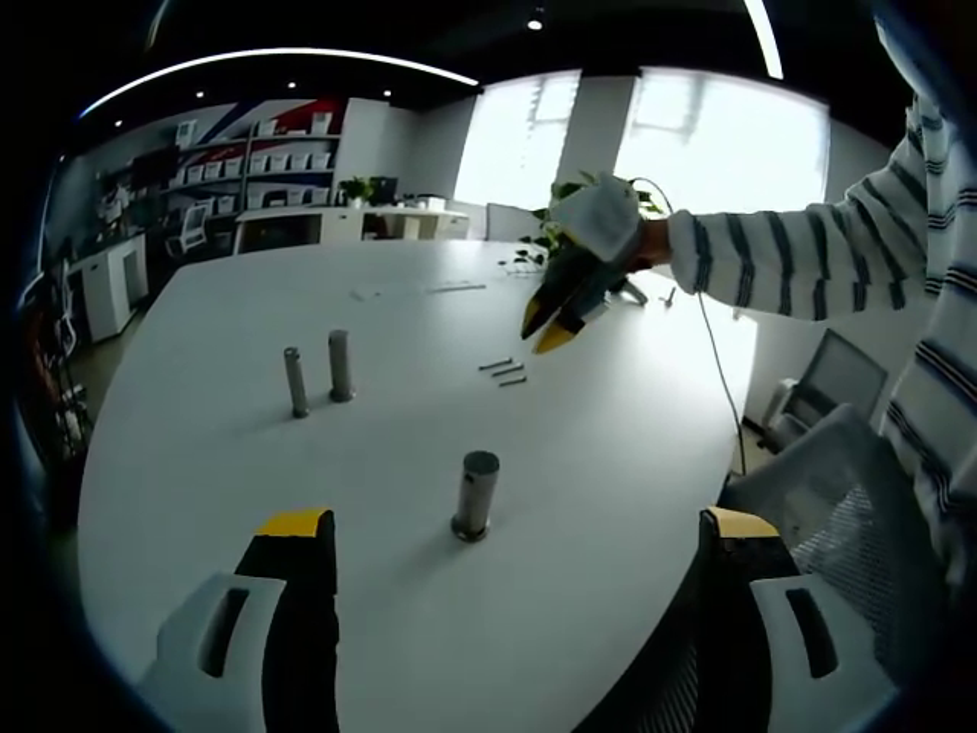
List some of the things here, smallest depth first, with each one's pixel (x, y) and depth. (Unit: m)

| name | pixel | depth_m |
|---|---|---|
| metal cylinder | [469, 523] | 0.182 |
| white desk | [515, 526] | 0.206 |
| metal cylinder | [299, 403] | 0.236 |
| metal cylinder | [342, 391] | 0.272 |
| green potted plant | [551, 240] | 0.888 |
| white desk | [327, 225] | 2.229 |
| green potted plant | [357, 191] | 2.552 |
| white storage bin | [278, 162] | 2.932 |

